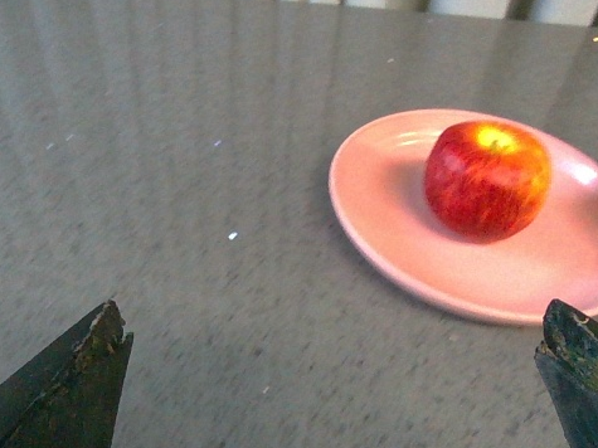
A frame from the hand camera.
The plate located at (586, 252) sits 28 cm from the gripper's fingertips.
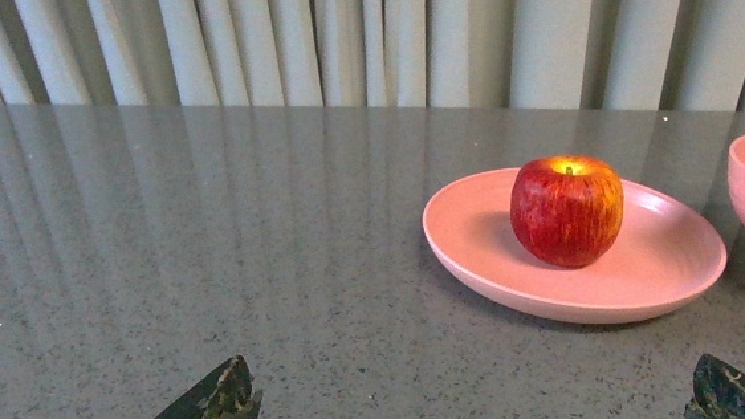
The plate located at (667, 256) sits 30 cm from the gripper's fingertips.
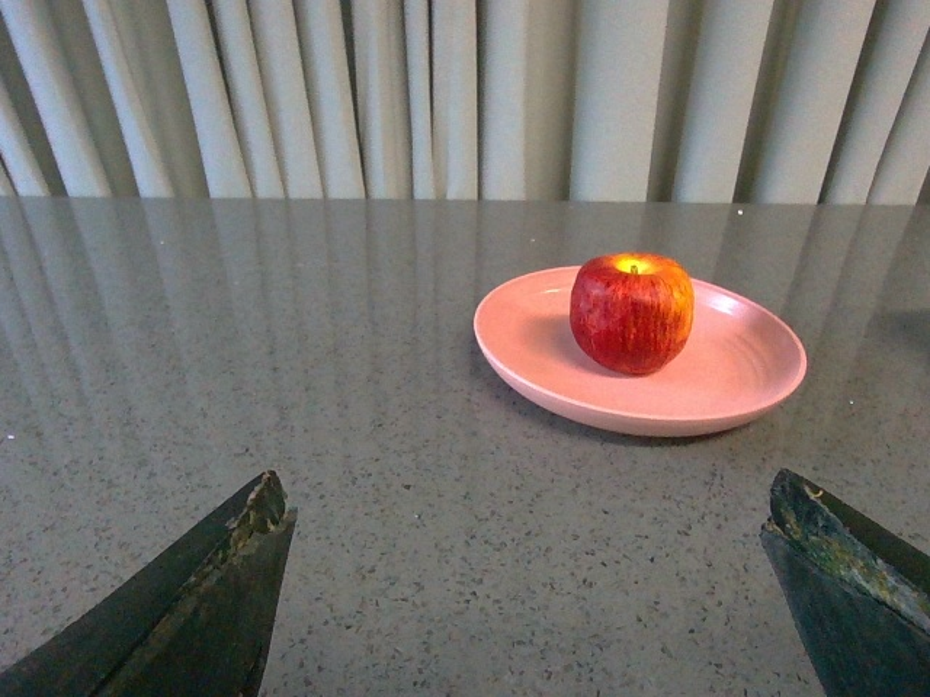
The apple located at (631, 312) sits 23 cm from the gripper's fingertips.
